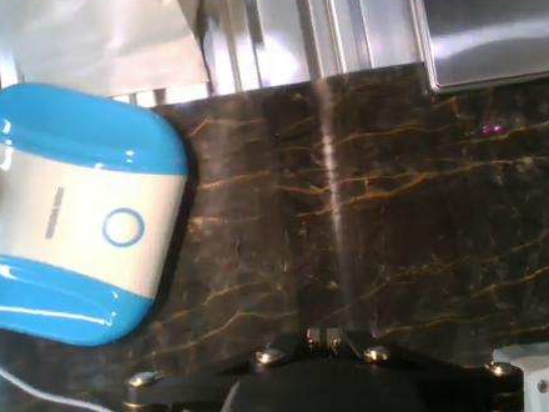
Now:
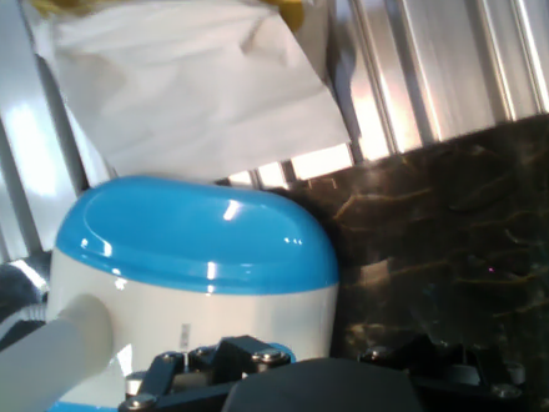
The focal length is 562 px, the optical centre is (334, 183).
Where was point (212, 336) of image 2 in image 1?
[79, 198]
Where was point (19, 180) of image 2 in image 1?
out of view
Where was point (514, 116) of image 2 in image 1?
[322, 74]
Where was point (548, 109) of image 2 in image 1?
[344, 71]
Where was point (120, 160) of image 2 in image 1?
[30, 69]
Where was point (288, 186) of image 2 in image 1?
[158, 108]
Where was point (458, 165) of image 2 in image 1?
[282, 105]
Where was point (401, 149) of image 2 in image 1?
[244, 89]
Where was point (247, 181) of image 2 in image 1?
[126, 101]
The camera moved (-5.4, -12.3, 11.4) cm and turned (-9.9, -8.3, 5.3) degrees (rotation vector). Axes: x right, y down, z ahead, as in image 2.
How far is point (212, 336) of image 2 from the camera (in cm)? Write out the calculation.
In image 1: (79, 198)
Lens distortion: small
With the camera's turn undone = (79, 198) rotated by (9.9, 8.3, -5.3) degrees = (168, 121)
Shift in y = 121 - 336 = -215 px
Pixels from centre = 121 - 183 = -62 px
Depth = (focal length · move down - pixels from centre · move ahead) / shift = (562 · (-12.3) - (-62) · 11.4) / (-215) = (-6912.6 - (-706.8)) / (-215) = -6205.8 / (-215) = 28.9 cm
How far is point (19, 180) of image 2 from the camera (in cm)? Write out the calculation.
In image 1: out of view, so can't triangulate
Estimated depth ≈ 32.1 cm
